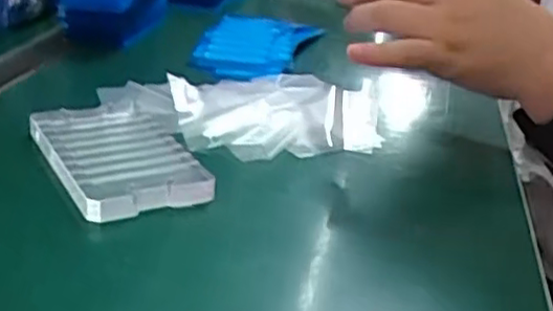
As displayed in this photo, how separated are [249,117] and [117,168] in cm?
11.5

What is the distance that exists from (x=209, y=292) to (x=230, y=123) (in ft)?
0.566

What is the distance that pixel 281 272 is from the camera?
0.327 m

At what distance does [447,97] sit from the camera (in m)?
0.513

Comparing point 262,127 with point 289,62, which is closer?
point 262,127

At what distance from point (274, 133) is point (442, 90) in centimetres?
13.1

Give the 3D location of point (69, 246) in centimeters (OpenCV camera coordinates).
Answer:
(-9.5, 4.2, 33.4)

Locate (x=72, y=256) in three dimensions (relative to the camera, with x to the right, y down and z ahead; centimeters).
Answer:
(-9.2, 4.5, 32.7)

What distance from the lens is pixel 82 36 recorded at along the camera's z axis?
603 millimetres

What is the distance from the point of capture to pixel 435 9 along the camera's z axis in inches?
17.10

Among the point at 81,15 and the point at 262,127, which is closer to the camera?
the point at 262,127

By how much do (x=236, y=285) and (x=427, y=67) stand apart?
20.6 centimetres

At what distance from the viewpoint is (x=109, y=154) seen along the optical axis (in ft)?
1.316

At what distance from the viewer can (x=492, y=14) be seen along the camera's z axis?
1.337 feet

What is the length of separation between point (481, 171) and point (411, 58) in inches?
3.29

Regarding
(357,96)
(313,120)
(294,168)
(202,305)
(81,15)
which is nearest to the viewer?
(202,305)

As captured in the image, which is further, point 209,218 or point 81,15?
point 81,15

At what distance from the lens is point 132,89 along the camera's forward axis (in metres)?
0.513

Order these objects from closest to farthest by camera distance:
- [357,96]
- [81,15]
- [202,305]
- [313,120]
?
[202,305]
[313,120]
[357,96]
[81,15]

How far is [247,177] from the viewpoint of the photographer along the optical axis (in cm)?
40.8

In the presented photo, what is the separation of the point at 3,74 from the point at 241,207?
0.242 metres

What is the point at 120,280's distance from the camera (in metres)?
0.314

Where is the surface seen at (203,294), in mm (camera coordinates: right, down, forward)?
(-31, 59, 309)
